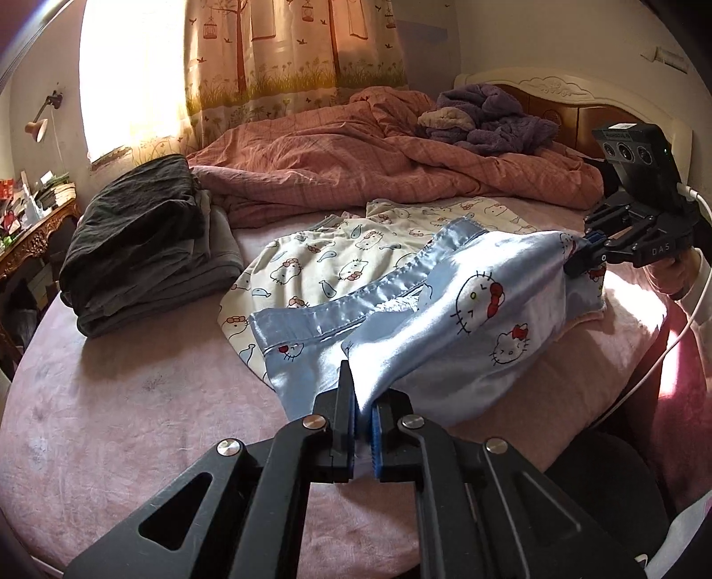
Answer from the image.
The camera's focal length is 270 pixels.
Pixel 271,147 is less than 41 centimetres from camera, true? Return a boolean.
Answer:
false
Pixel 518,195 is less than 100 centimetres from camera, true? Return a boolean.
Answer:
true
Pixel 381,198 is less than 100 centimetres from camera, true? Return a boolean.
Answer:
true
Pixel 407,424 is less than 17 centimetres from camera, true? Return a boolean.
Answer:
true
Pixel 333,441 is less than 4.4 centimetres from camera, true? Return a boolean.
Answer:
false
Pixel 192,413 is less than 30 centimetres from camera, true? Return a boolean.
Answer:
true
